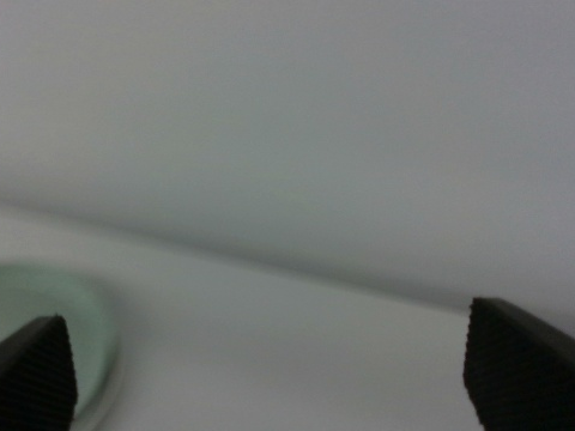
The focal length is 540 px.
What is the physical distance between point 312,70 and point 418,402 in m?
0.308

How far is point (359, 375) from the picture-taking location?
490 millimetres

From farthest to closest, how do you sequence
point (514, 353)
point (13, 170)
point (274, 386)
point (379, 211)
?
point (13, 170) → point (379, 211) → point (274, 386) → point (514, 353)

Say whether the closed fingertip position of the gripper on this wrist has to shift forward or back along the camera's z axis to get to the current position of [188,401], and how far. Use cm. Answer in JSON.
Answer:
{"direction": "forward", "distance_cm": 32.4}

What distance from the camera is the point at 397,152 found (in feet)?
1.758

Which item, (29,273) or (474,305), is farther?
(29,273)

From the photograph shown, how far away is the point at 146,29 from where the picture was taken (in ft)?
1.652

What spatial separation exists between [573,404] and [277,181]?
0.499 meters

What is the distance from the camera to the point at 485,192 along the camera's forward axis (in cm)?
54.6

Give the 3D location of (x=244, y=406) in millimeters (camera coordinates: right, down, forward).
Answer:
(-35, 158, 447)

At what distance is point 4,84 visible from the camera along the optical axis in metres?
0.559

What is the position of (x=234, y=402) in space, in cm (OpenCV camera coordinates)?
(-4.4, 15.6, 44.8)

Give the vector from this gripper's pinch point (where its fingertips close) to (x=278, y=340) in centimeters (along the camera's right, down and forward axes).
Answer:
(-0.6, 8.5, 39.0)

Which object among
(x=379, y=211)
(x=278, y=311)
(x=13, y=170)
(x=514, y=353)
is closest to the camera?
(x=514, y=353)

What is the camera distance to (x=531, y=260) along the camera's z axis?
0.585 metres

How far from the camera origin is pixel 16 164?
0.617m

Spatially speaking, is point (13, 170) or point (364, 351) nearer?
point (364, 351)

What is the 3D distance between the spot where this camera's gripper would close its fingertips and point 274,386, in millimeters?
367

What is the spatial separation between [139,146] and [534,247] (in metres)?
0.425

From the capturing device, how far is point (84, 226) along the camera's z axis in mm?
658

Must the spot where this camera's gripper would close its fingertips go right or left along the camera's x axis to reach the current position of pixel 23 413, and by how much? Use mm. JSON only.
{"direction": "left", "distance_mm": 45}

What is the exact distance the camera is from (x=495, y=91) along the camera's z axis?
19.17 inches

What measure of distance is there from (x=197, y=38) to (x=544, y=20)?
291 mm

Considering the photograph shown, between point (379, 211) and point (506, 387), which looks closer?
point (506, 387)

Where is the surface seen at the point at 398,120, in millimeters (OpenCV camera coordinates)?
(103, -89, 516)

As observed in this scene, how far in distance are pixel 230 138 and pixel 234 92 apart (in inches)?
2.00

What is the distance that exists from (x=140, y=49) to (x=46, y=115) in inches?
5.66
